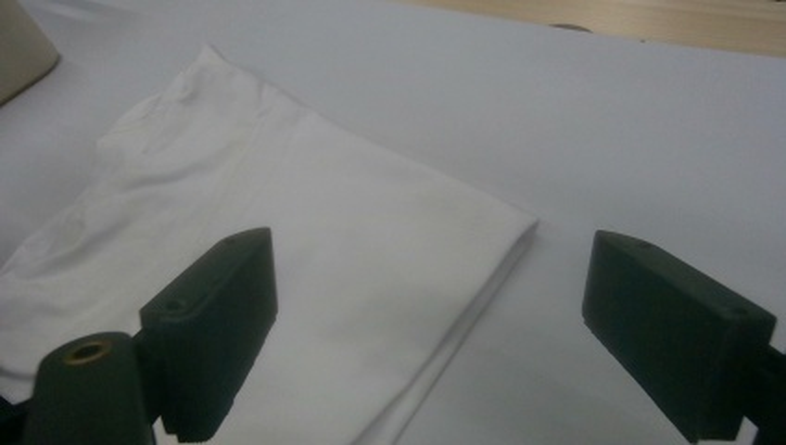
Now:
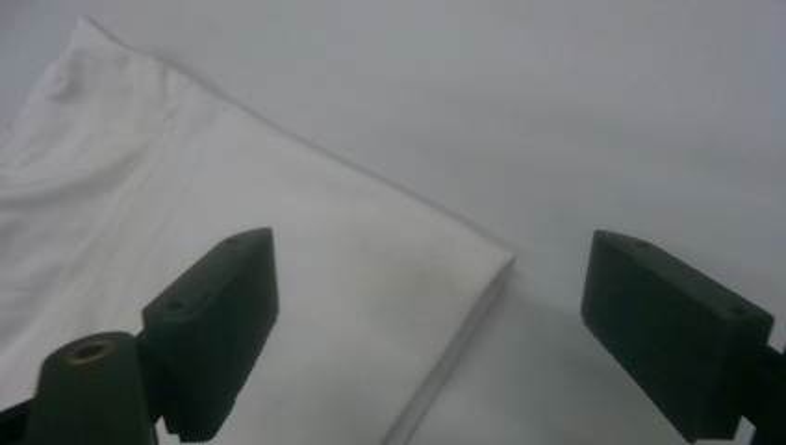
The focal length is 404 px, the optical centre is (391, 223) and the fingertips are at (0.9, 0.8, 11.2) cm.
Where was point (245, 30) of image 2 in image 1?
[322, 57]
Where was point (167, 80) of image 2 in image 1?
[262, 90]
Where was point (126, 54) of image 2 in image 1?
[233, 70]
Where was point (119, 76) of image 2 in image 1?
[227, 86]
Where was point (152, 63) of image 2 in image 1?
[252, 78]
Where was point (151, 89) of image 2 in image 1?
[249, 96]
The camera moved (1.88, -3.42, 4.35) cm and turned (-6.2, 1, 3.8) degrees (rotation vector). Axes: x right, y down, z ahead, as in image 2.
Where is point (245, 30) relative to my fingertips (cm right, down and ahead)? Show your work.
Same point in image 1: (322, 57)
Lens distortion: small
Without the rotation = (322, 57) rotated by (6.2, -1, -3.8) degrees = (298, 8)
Parallax in x = 298 − 245 = 53 px
Pixels from centre = 298 − 391 = -93 px
Depth = (focal length × move right − pixels from centre × move ahead) / parallax = (404 × 1.88 − (-93) × 4.35) / 53 = (759.52 − (-404.55)) / 53 = 1164.07 / 53 = 22.0 cm
Right of the camera ≈ -8.0 cm
Down from the camera ≈ -10.6 cm
From the fingertips = (right, down, depth) − fingertips = (-8.0, -10.6, 22.0) − (0.9, 0.8, 11.2) = (-8.9, -11.4, 10.8) cm
Between the fingers? no
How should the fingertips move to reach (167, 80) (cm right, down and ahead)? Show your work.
Same point in image 1: (262, 90)
Lens distortion: small
Without the rotation = (262, 90) rotated by (6.2, -1, -3.8) degrees = (238, 48)
Parallax in x = 238 − 167 = 71 px
Pixels from centre = 238 − 391 = -153 px
Depth = (focal length × move right − pixels from centre × move ahead) / parallax = (404 × 1.88 − (-153) × 4.35) / 71 = (759.52 − (-665.55)) / 71 = 1425.07 / 71 = 20.1 cm
Right of the camera ≈ -11.3 cm
Down from the camera ≈ -7.2 cm
From the fingertips = (right, down, depth) − fingertips = (-11.3, -7.2, 20.1) − (0.9, 0.8, 11.2) = (-12.2, -8.0, 8.9) cm
Between the fingers? no
